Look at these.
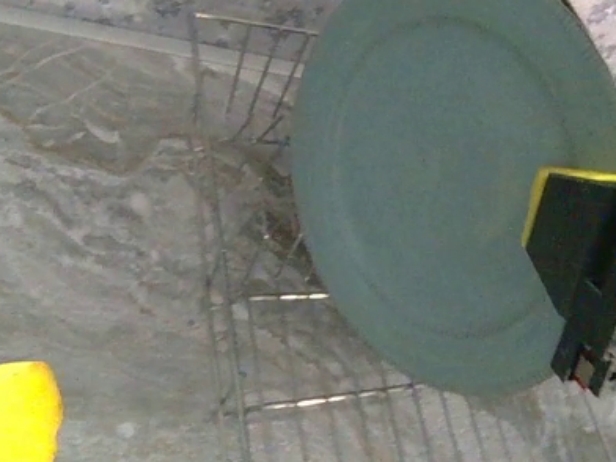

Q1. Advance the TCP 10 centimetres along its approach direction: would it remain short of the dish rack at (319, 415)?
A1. yes

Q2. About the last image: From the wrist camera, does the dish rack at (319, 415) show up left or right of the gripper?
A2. left

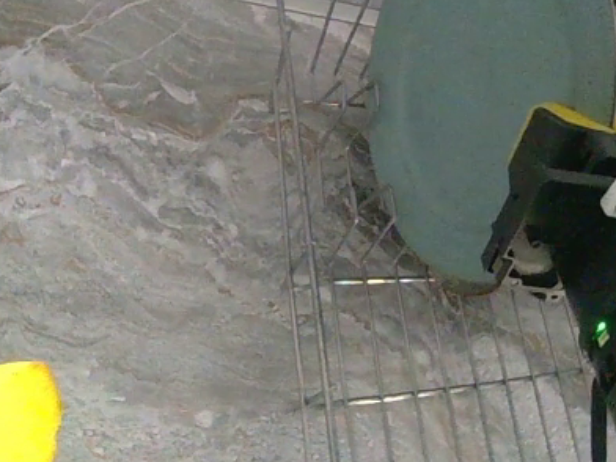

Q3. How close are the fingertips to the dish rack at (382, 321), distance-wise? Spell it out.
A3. thirty-eight centimetres

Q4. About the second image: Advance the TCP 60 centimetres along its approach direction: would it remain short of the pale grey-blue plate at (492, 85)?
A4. no

